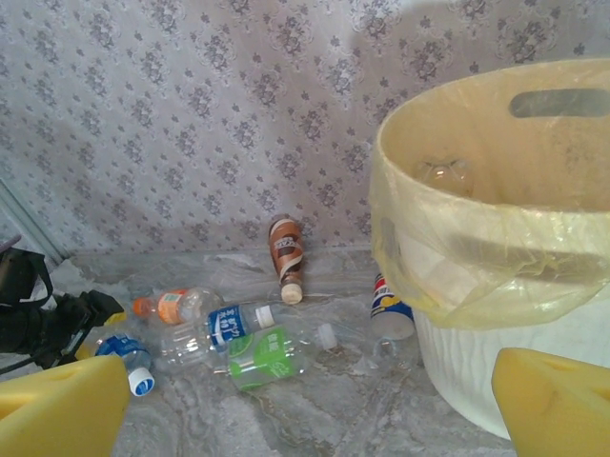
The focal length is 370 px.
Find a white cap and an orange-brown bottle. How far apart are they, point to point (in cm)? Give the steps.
White cap: pixel (140, 380), depth ≈ 49.3 cm
Orange-brown bottle: pixel (284, 233), depth ≈ 65.7 cm
Gap across the image ≈ 26.7 cm
Depth gap = 65.7 − 49.3 = 16.4 cm
Total distance = √(gap across the image² + depth gap²) = √(26.7² + 16.4²) = 31.3 cm
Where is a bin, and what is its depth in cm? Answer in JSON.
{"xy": [498, 266], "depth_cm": 22.6}
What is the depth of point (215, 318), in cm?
52.6
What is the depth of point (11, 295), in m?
0.432
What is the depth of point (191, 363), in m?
0.550
